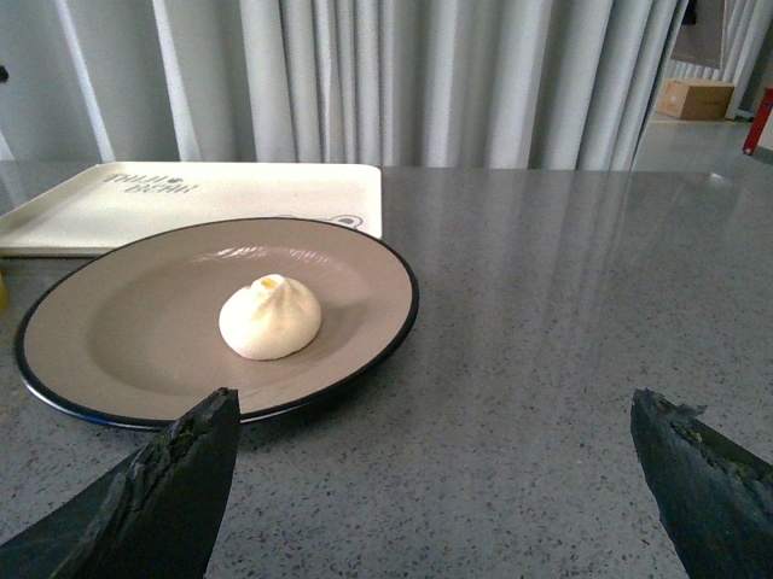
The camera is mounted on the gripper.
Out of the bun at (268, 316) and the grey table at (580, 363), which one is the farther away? grey table
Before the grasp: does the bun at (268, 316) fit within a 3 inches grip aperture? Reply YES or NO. YES
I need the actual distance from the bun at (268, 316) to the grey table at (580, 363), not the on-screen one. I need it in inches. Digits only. 8.0
